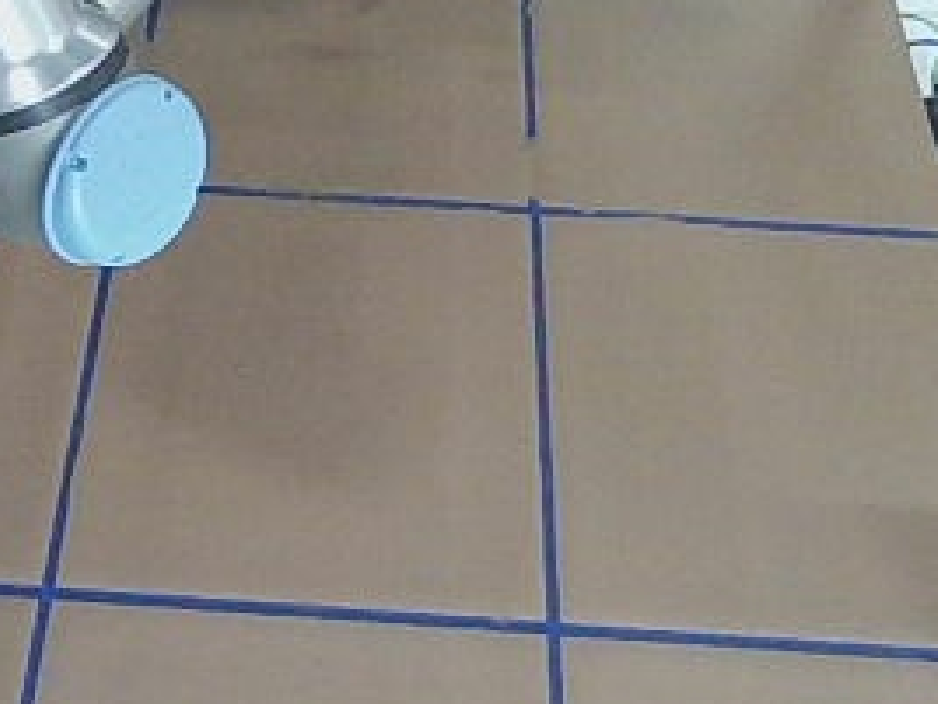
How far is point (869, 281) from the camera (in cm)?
119.4
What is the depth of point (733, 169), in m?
1.267
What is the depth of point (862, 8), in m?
1.395
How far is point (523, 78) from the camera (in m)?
1.339
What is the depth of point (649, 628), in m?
1.007
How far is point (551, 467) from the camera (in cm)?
108.7
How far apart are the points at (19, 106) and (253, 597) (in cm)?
48.1
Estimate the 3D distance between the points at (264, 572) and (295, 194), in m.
0.378
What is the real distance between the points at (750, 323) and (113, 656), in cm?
62.6
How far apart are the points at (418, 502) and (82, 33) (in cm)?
51.8
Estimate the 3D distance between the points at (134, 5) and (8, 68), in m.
0.229
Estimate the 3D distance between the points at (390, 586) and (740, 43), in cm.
70.8
